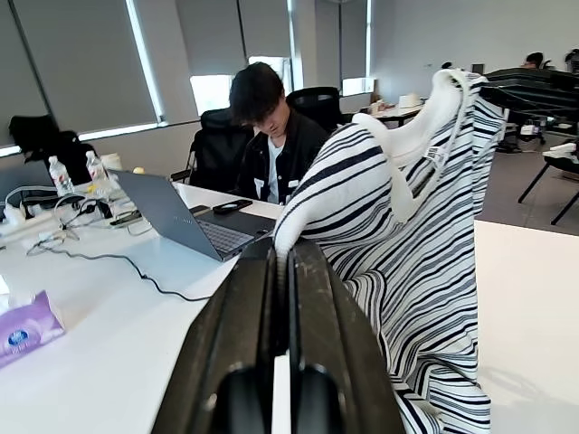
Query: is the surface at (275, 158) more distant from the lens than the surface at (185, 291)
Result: yes
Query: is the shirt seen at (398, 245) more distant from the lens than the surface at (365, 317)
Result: yes
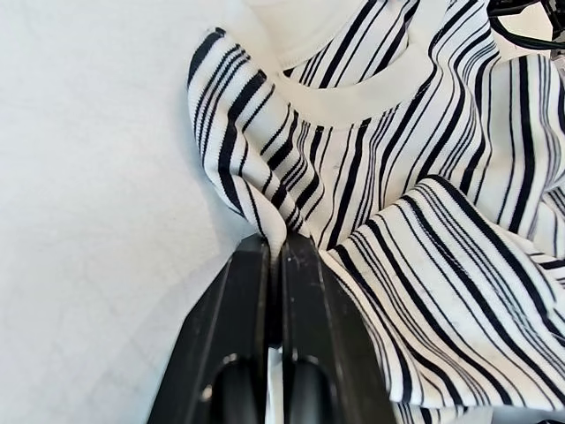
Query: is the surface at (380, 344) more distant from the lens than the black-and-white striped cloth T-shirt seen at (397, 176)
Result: no
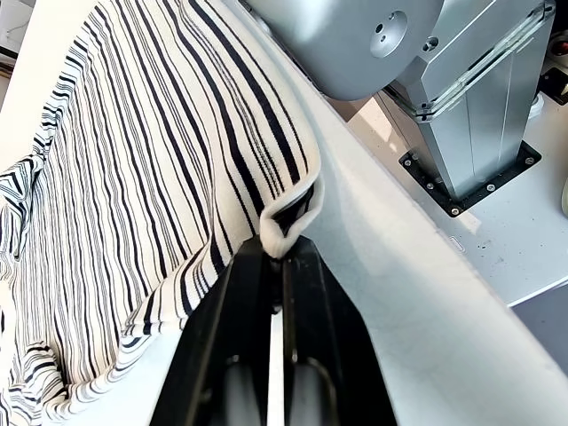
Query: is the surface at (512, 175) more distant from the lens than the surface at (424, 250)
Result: yes
